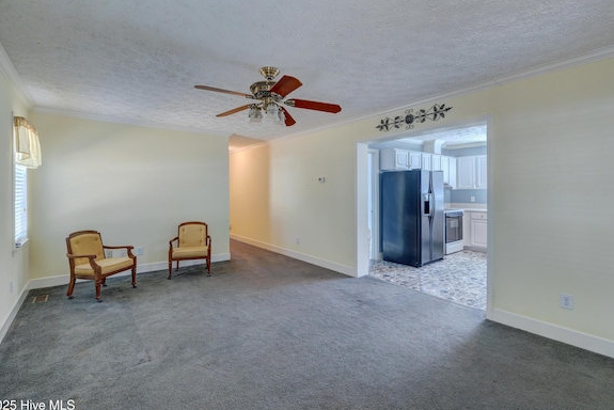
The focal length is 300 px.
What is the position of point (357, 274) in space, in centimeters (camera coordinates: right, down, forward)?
(80, 109, 463)

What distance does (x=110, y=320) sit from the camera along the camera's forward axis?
10.6 ft

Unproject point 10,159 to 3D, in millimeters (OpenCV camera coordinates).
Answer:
(-3039, -471, 3159)

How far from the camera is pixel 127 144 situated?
4.85m

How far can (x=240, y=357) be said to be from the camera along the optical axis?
249cm

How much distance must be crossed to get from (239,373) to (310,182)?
12.1 ft

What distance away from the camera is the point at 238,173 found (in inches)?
311

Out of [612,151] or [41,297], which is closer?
[612,151]

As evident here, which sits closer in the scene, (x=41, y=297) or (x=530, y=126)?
(x=530, y=126)

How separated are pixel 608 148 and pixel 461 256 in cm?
403

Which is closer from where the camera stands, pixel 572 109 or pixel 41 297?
pixel 572 109

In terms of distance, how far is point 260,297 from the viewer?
384cm

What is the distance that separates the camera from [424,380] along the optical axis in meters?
2.13

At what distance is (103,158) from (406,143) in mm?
5475

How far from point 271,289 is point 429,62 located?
330 cm

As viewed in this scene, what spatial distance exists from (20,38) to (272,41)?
6.29 feet

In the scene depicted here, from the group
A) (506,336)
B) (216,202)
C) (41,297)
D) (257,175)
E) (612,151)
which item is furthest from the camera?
(257,175)

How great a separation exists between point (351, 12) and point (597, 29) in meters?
1.79

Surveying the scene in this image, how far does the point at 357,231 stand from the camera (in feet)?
15.2

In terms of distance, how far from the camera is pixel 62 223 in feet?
14.5

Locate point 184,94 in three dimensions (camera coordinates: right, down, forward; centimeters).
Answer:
(-142, -129, 348)

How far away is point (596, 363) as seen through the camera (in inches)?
89.2

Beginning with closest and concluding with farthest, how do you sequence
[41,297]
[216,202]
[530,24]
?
[530,24], [41,297], [216,202]
